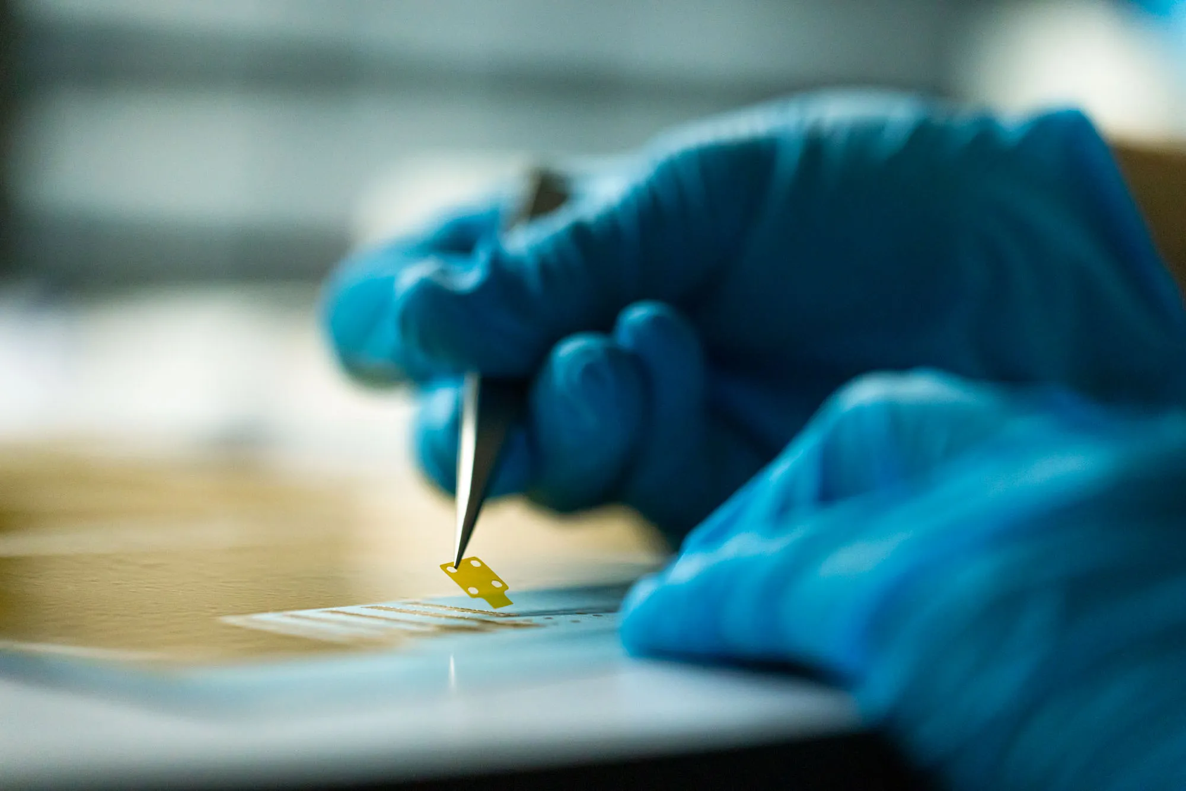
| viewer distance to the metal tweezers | 29.3 cm |
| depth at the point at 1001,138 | 30.8 cm |
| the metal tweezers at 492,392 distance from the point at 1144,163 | 14.7 cm |
